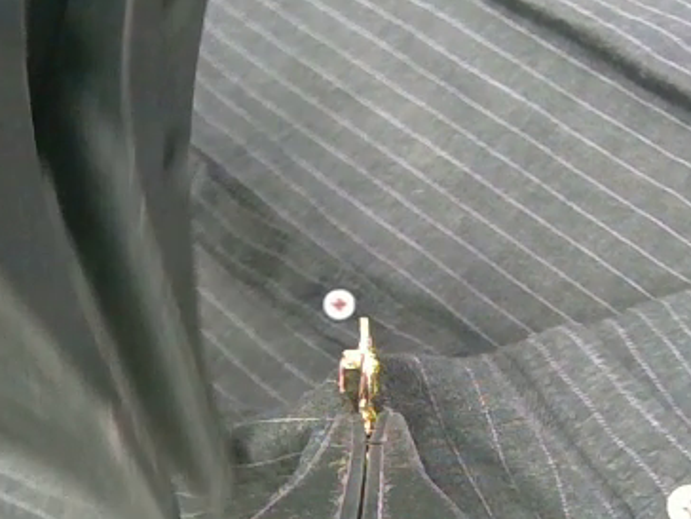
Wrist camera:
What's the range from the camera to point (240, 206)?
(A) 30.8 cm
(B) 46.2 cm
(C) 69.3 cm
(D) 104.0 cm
A
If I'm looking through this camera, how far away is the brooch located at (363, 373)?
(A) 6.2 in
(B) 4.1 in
A
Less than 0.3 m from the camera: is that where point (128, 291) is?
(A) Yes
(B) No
A
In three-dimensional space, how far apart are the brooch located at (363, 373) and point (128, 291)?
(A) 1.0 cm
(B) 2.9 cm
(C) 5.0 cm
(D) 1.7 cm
C
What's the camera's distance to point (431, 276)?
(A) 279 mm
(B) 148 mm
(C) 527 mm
A
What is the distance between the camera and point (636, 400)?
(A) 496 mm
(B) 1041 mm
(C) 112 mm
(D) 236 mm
D
